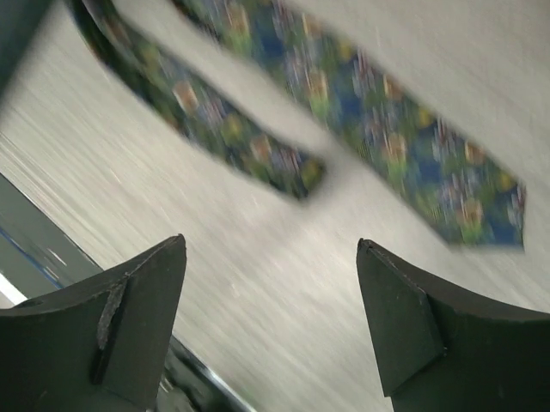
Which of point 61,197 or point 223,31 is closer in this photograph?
point 223,31

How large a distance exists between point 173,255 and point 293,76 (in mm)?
231

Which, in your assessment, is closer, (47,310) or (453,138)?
(47,310)

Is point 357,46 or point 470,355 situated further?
point 357,46

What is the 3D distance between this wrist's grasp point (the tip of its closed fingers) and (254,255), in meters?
0.201

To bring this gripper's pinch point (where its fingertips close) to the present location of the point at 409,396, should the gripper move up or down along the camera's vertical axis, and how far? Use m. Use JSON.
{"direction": "down", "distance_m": 0.035}

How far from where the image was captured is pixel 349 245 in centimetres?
32.6

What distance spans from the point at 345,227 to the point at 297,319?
111 mm

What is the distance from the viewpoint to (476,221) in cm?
29.8

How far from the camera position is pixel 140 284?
10.0cm

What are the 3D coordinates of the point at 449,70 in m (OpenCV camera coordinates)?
(0.147, -0.114, 0.282)

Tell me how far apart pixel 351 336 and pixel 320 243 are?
10.3 cm

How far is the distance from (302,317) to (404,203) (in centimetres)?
15.4

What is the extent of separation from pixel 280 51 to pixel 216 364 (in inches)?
13.24

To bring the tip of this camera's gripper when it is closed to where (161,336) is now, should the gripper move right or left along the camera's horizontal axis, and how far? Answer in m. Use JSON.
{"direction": "left", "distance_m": 0.038}

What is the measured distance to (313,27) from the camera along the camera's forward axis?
29.7cm

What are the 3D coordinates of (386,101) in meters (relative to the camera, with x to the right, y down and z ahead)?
(0.097, -0.092, 0.296)

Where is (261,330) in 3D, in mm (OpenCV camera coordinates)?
(-16, 135, 361)

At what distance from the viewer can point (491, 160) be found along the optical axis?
0.941 feet

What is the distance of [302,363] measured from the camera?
35.9 centimetres

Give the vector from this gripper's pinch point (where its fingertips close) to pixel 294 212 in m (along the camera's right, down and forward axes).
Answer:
(0.020, -0.011, 0.181)

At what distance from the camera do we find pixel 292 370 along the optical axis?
0.362 metres

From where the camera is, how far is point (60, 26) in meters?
0.343

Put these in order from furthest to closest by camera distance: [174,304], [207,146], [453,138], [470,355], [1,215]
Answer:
[1,215] > [207,146] > [453,138] > [174,304] > [470,355]

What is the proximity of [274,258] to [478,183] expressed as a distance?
0.200 m

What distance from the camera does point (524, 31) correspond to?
0.266 meters

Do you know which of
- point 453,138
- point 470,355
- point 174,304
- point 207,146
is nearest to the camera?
point 470,355
